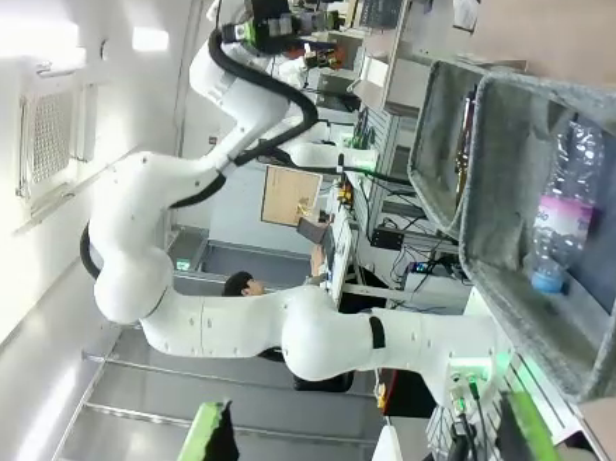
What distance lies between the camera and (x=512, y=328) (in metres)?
0.421

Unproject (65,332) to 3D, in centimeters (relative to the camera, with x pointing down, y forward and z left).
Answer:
(72.9, 340.7, 181.8)

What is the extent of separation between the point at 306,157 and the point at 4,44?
5.364 feet

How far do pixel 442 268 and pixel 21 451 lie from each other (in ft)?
9.405

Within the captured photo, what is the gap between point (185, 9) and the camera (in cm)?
481.1

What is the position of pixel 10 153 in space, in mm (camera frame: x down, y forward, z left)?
(-429, 2362, 1596)

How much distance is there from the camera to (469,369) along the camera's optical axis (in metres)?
0.850

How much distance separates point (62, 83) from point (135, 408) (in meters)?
2.339

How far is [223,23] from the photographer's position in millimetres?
684

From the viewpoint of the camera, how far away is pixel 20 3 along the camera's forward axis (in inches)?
83.71

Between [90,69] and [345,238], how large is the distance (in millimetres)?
2130

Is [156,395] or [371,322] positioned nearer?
[371,322]

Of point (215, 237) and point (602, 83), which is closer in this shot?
point (602, 83)

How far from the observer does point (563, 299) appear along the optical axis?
45.8 cm

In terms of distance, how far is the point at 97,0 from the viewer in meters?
2.946

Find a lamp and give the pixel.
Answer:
[28, 38]

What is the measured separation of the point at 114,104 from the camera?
3.643 m

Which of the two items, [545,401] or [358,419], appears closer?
[545,401]
